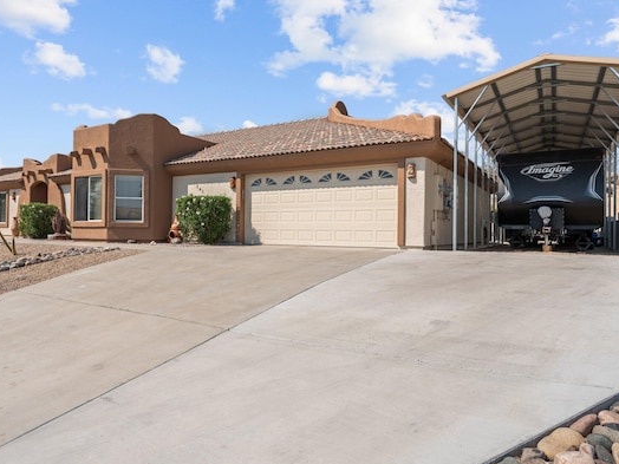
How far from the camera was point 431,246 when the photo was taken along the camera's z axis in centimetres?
1387

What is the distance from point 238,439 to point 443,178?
1293cm

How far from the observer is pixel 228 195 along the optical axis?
1671cm

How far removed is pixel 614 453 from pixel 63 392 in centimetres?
466

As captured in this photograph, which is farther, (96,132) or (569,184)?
(96,132)

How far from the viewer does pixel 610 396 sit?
12.5 ft

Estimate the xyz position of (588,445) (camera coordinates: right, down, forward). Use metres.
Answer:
(1.81, 1.39, 3.19)

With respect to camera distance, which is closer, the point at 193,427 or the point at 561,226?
the point at 193,427

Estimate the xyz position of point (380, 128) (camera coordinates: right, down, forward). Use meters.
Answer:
(2.25, -3.29, 15.35)

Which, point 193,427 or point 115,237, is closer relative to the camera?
point 193,427

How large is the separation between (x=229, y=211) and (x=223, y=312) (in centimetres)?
965

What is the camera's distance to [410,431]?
11.4 ft

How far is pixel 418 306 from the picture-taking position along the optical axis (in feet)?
21.7

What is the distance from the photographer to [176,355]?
5.38 meters

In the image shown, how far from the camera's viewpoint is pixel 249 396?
4224 millimetres

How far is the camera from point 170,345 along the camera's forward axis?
5731 mm

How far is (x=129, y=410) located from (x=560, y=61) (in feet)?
38.3

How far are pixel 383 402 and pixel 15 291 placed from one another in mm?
8426

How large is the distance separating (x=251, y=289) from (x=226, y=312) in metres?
1.29

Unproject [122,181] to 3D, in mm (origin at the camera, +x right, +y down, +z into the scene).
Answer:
(-6853, -1856, 17324)

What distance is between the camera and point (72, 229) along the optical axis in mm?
18452

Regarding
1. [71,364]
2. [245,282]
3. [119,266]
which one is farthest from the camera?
[119,266]

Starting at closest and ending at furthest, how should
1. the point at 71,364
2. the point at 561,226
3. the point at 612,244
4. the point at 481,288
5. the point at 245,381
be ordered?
the point at 245,381
the point at 71,364
the point at 481,288
the point at 561,226
the point at 612,244
